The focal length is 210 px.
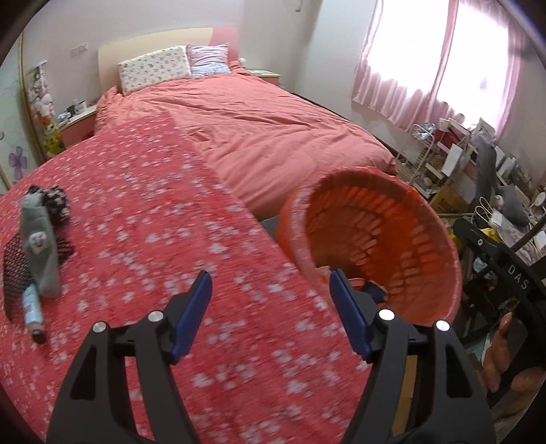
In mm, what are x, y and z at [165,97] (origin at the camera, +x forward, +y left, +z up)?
(1077, 711, 839)

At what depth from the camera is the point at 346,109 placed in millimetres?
2224

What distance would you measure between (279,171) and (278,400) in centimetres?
63.8

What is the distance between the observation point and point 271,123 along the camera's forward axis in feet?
3.112

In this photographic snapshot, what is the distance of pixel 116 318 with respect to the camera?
0.384 ft

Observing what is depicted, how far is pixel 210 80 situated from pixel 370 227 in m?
1.757

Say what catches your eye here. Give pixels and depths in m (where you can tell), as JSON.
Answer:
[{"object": "orange basket", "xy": [426, 218], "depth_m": 0.282}, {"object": "grey pouch", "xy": [39, 239]}, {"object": "pale blue tube", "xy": [32, 307]}, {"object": "red flowered cloth", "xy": [143, 212], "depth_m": 0.187}, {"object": "salmon quilt", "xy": [273, 119], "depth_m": 0.979}]

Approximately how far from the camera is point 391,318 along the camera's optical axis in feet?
0.222

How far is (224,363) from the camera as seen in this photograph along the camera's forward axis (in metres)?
0.116

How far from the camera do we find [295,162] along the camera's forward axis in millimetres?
721

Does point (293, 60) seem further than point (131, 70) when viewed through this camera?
Yes

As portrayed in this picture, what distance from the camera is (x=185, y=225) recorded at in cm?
18.5

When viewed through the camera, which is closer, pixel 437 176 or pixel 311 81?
pixel 437 176

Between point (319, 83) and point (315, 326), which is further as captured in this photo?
point (319, 83)

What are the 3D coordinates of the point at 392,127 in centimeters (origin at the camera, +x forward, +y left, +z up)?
(186.4, -132.6, 105.2)

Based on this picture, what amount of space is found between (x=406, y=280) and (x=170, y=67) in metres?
2.112

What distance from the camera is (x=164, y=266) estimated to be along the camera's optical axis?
0.156 m

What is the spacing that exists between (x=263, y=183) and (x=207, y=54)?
6.014 ft
